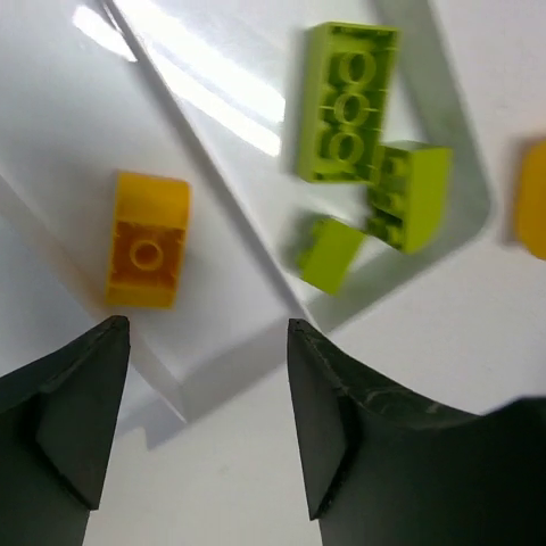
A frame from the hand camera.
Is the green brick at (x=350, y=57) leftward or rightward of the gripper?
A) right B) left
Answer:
A) right
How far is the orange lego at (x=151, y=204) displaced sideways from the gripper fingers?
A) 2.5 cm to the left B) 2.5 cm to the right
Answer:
A) 2.5 cm to the left
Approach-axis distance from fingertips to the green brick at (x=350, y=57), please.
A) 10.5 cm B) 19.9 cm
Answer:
A) 10.5 cm
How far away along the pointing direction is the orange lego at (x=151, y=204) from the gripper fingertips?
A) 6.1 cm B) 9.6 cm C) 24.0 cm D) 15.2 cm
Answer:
A) 6.1 cm
